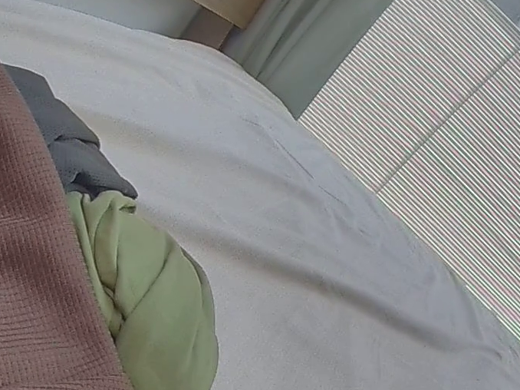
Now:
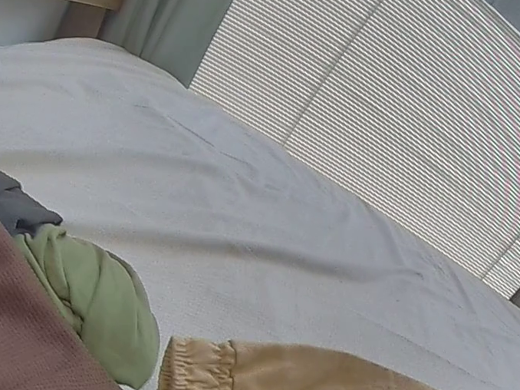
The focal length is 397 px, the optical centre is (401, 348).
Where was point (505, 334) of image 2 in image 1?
out of view
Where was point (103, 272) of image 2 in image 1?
[168, 267]
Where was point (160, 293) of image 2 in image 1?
[229, 313]
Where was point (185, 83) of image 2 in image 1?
[294, 116]
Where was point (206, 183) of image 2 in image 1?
[301, 209]
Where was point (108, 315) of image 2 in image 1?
[158, 322]
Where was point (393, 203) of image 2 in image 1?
[474, 276]
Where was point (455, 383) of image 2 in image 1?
out of view
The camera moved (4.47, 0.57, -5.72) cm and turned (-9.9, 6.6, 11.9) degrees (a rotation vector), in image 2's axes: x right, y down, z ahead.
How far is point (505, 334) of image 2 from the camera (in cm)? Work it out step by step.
In image 1: out of view, so can't triangulate
Depth by eye ≈ 90.3 cm
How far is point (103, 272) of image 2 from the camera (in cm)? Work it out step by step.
In image 1: (168, 267)
Lens distortion: too large to triangulate
Depth by eye ≈ 20.6 cm
